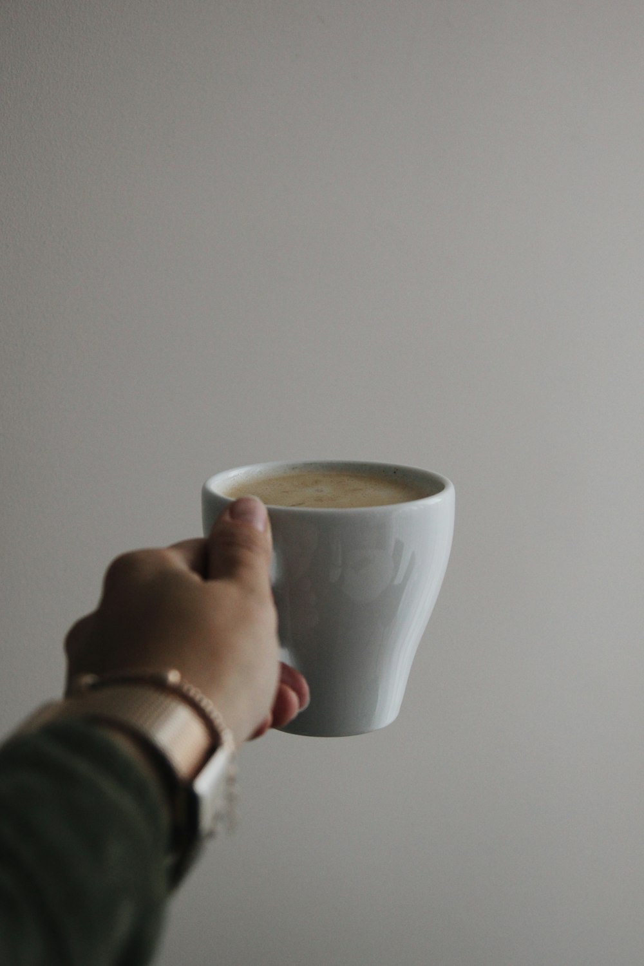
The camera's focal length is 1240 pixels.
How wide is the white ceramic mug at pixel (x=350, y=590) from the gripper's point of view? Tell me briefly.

9.0 centimetres wide.

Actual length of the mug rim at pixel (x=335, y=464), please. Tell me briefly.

I'd put the mug rim at pixel (x=335, y=464) at 9.0 centimetres.

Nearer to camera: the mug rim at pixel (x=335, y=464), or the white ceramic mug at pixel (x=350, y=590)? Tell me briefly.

The white ceramic mug is closer.

